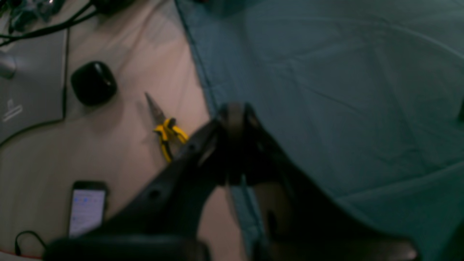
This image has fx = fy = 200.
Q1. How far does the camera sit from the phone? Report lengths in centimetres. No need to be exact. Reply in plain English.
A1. The phone appears at a camera distance of 38 cm.

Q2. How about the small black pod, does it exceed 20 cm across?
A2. No

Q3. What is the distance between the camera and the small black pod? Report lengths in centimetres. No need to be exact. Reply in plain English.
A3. The small black pod sits 37 cm from the camera.

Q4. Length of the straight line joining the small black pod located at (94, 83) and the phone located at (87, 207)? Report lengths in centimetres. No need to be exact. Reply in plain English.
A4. The small black pod and the phone sit about 24 cm from each other.

